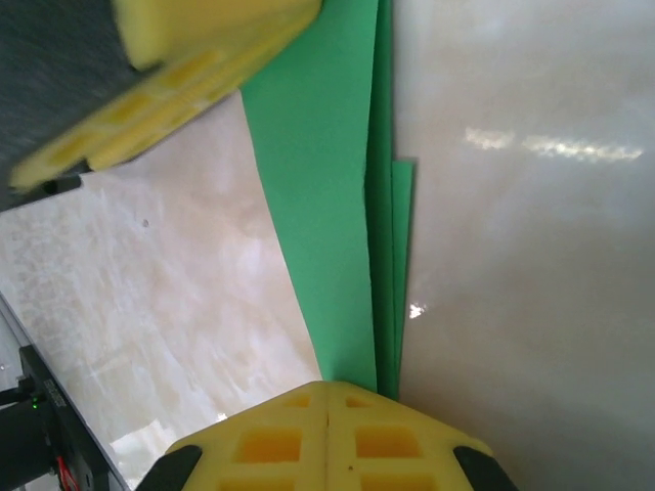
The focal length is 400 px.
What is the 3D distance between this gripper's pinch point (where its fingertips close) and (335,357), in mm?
10

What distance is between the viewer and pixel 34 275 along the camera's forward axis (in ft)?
1.054

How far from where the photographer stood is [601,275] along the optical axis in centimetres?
5.9

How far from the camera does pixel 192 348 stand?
0.151 meters

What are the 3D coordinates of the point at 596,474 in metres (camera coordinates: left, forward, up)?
(-0.043, 0.064, -0.036)

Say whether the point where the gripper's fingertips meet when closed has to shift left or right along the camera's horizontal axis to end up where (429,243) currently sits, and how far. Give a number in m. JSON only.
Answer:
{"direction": "right", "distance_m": 0.019}

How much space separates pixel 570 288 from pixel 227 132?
0.304 ft

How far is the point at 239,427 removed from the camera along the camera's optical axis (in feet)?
0.229

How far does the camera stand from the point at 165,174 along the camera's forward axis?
0.470 feet

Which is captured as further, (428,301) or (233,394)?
(233,394)

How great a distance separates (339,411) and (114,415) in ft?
0.713

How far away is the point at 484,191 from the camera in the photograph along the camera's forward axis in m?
0.069

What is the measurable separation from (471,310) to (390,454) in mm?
30

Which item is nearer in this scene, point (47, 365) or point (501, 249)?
point (501, 249)

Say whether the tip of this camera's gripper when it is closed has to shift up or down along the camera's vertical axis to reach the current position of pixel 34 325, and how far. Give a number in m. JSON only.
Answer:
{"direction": "down", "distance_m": 0.033}

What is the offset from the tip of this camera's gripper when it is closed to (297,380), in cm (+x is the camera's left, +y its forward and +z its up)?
(0.9, 1.8, -0.1)

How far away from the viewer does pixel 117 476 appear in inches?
10.15

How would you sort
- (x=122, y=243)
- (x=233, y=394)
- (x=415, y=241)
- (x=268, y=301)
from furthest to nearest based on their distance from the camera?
(x=122, y=243)
(x=233, y=394)
(x=268, y=301)
(x=415, y=241)

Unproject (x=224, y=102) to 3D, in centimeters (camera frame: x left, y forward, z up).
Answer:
(2.9, 11.2, 4.1)

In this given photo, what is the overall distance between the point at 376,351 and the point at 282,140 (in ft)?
0.171

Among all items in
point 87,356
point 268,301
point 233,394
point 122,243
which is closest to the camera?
point 268,301

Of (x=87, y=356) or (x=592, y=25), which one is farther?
(x=87, y=356)

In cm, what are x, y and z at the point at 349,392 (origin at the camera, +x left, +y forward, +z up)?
(-0.4, 8.3, -3.0)

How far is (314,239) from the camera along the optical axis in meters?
0.092

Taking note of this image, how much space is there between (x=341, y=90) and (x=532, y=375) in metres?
0.063

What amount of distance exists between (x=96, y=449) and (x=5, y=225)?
0.230 metres

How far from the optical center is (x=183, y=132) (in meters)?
0.130
